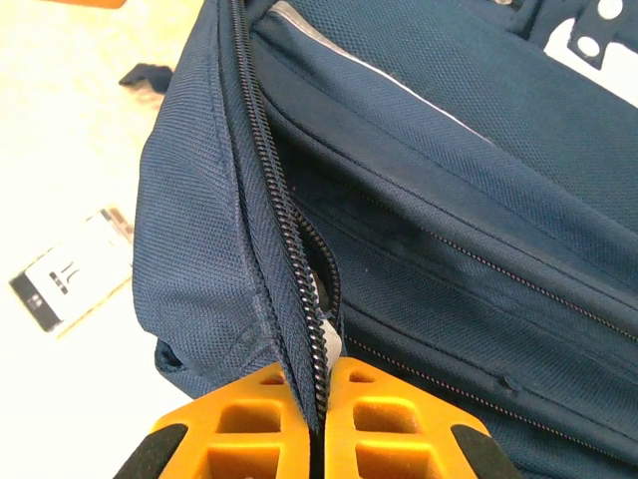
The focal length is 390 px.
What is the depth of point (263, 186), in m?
0.081
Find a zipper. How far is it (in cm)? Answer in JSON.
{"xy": [290, 270], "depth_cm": 7.6}
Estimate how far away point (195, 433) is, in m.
0.061
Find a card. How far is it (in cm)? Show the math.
Location: (70, 274)
Edges: (59, 243), (104, 299)
Apparent span = √((104 - 59)² + (299 - 243)²) = 72 px
Real span ≈ 5.3 cm
Distance = focal length × real span / apparent span = 390 × 5.3 / 72 = 28.7 cm
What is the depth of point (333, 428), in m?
0.062
